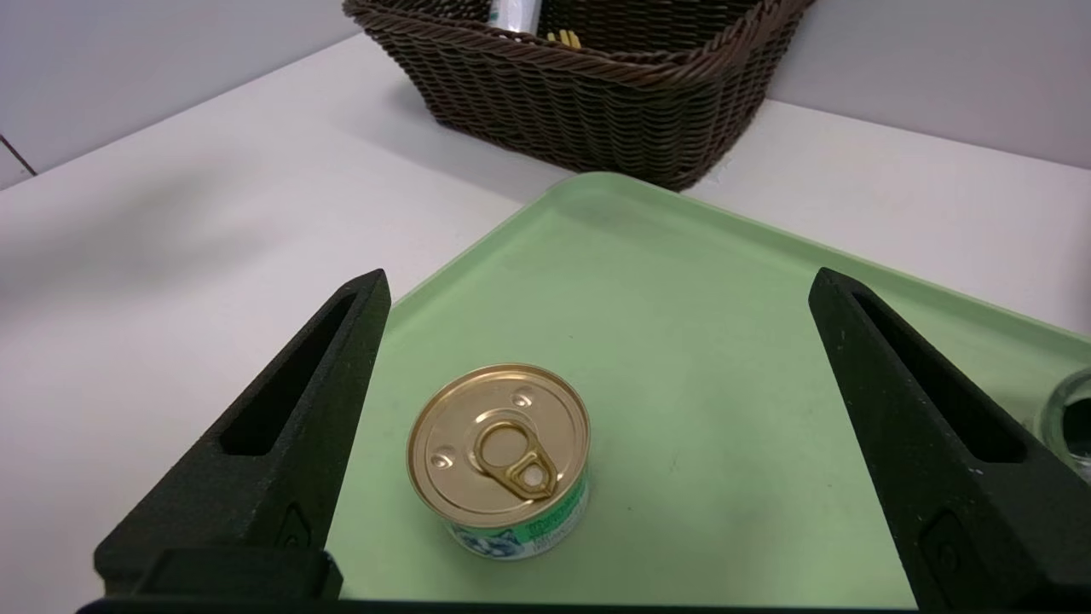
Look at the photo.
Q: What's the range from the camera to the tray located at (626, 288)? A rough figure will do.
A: 12 inches
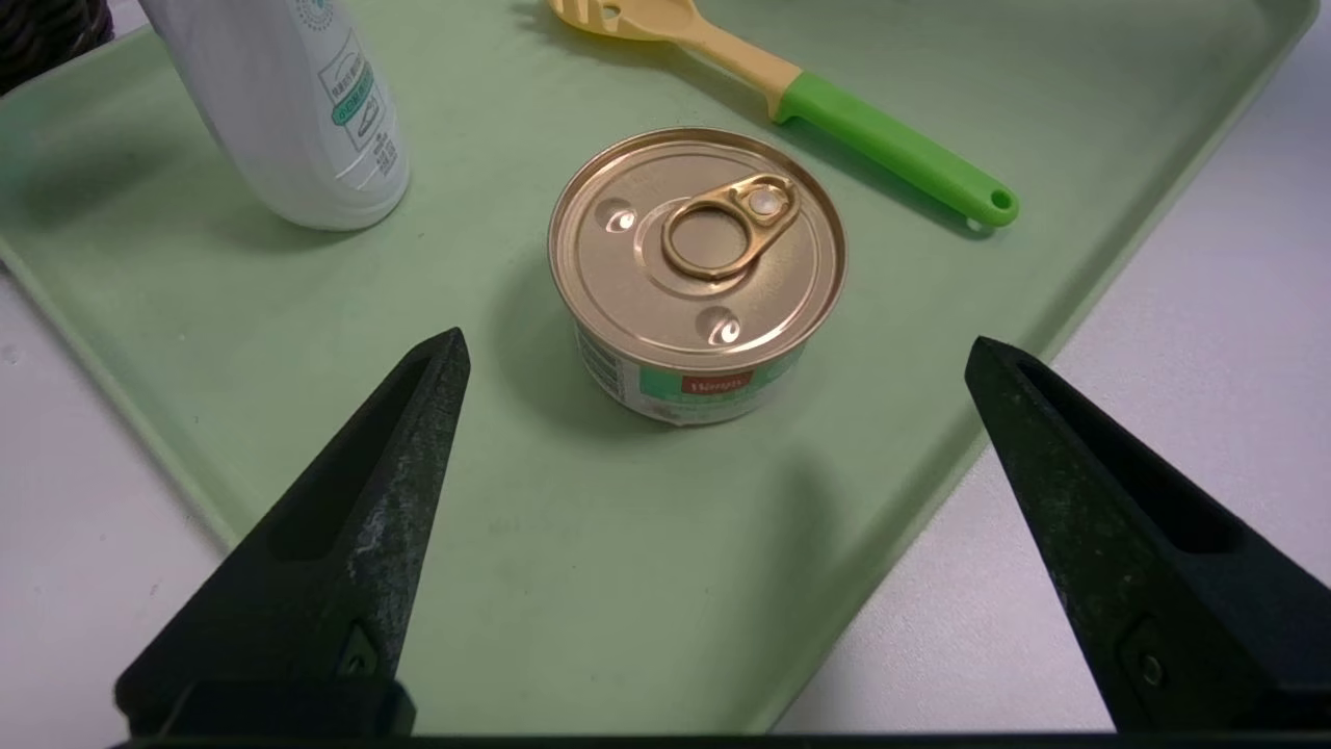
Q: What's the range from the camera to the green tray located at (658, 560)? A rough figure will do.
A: 6 inches
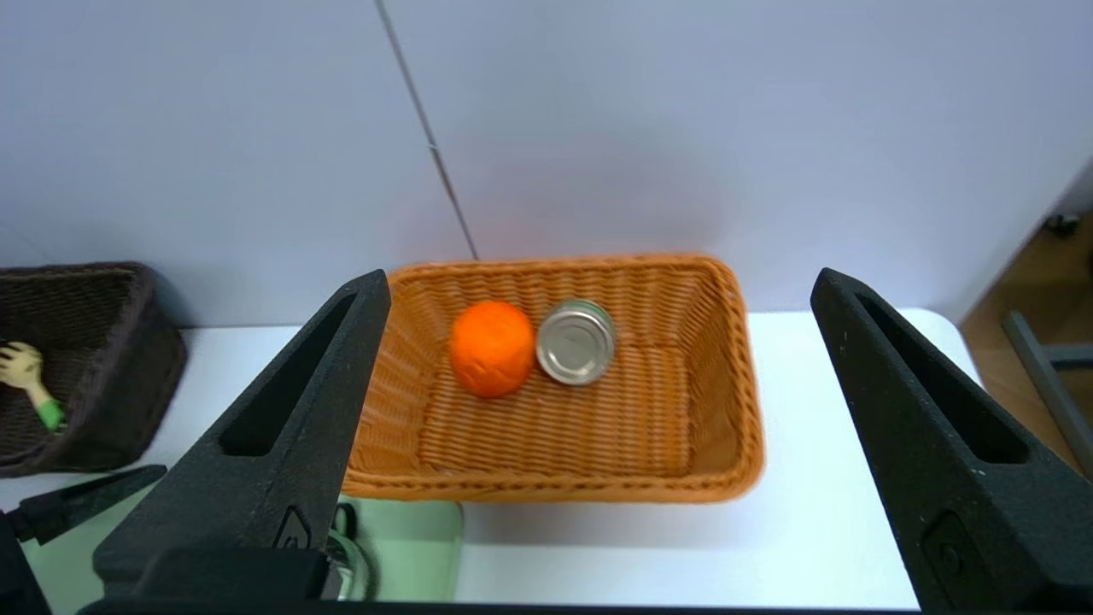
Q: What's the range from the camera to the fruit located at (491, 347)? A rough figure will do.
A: 17 inches
